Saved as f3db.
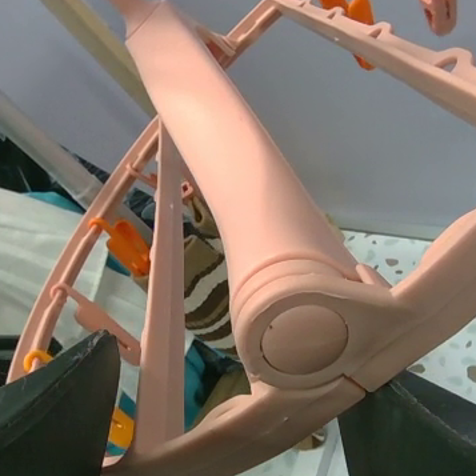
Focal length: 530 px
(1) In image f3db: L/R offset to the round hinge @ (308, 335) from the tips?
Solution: 0.7 in right
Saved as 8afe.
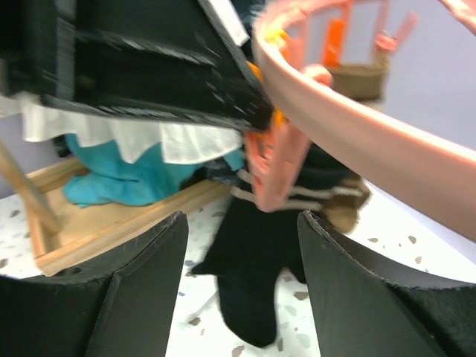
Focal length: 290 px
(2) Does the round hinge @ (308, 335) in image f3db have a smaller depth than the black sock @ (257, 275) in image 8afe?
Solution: yes
